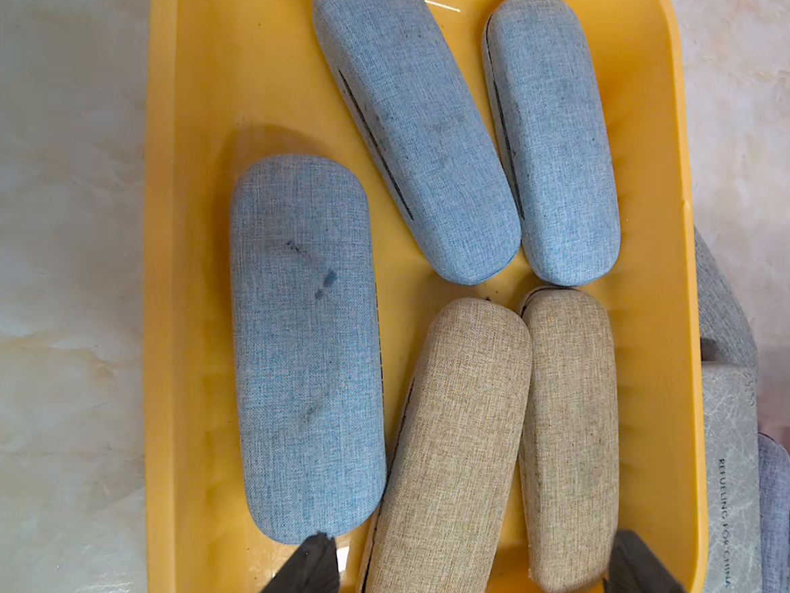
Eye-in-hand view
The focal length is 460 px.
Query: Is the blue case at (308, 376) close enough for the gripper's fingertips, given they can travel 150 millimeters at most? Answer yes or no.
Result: yes
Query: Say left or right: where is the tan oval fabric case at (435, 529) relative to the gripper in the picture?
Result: left
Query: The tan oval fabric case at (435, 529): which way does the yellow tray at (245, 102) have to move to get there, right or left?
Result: right
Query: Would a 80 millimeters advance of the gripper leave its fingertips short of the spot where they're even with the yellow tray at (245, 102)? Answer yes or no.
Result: yes
